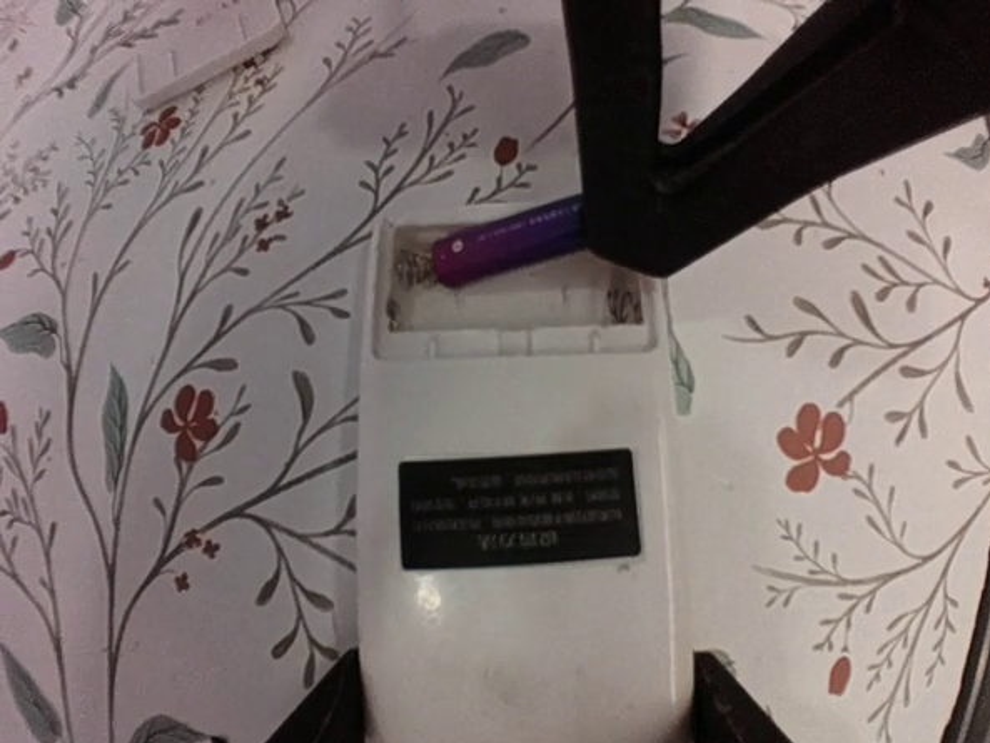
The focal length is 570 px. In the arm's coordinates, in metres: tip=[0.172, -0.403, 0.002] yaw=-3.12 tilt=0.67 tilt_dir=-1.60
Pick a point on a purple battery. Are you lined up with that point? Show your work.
Purple battery: at (546, 232)
Going straight down, the gripper lands at: (531, 681)
Offset right in the picture ≈ 0.002 m
Offset up in the picture ≈ 0.078 m
Picture right, in the arm's axes = (cos(yaw), sin(yaw)) = (cos(-3.12), sin(-3.12)) = (-1.000, -0.022)
Picture up, in the arm's axes = (-sin(yaw), cos(yaw)) = (0.022, -1.000)
Move = offset right * picture right + offset up * picture up = 0.002 * (-1.000, -0.022) + 0.078 * (0.022, -1.000) = (0.000, -0.078) m
Goal = tip + move = (0.172, -0.403) + (0.000, -0.078) = (0.172, -0.481) m
Distance to move = sqrt(0.000^2 + (-0.078)^2) = 0.078 m
Lined up (within 0.02 m)? 0.078 >= 0.02, so no
